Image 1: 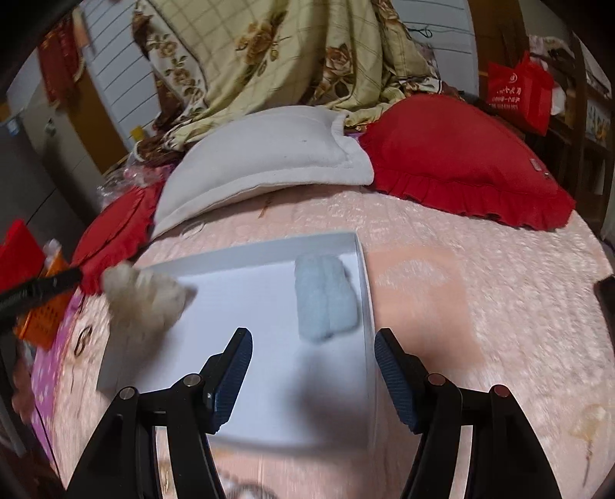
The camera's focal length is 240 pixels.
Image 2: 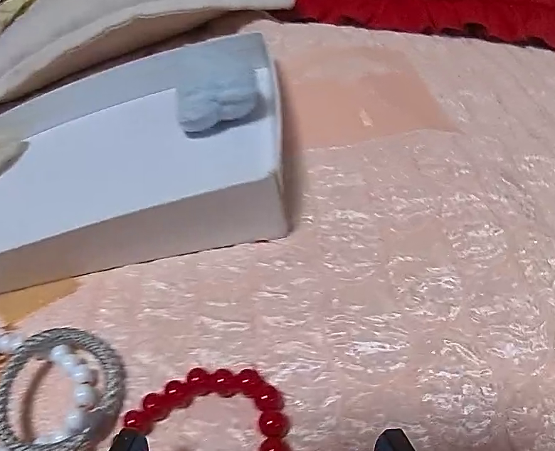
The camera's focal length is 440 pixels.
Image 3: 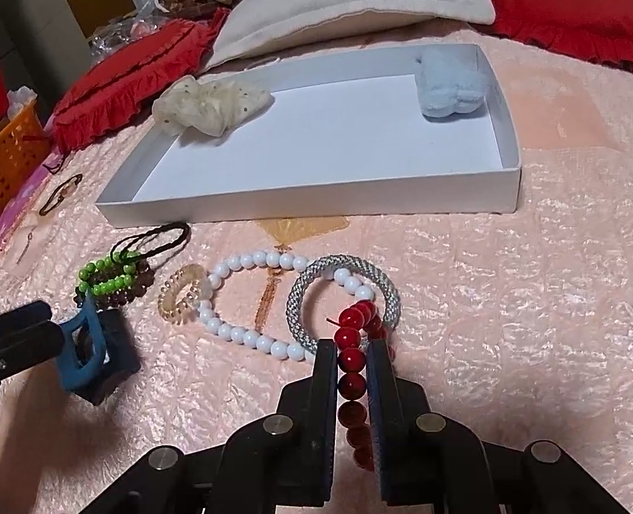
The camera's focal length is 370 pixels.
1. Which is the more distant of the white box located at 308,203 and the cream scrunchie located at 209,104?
The cream scrunchie sits farther back.
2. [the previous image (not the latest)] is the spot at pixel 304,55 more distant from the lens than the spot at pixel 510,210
yes
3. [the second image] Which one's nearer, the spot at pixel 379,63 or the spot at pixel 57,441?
The spot at pixel 57,441 is in front.
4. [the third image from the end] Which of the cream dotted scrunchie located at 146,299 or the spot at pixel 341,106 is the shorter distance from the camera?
The nearer one is the cream dotted scrunchie located at 146,299.
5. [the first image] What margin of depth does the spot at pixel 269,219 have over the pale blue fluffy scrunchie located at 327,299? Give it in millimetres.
Close to 148 millimetres.
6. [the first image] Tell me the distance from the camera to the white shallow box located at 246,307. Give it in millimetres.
Looks like 253 millimetres.
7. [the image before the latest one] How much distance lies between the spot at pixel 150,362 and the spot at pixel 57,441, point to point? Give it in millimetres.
About 48 millimetres apart.
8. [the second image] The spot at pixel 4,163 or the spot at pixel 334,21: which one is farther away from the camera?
The more distant is the spot at pixel 334,21.
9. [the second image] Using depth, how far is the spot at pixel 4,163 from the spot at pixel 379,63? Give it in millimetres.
The distance is about 311 millimetres.
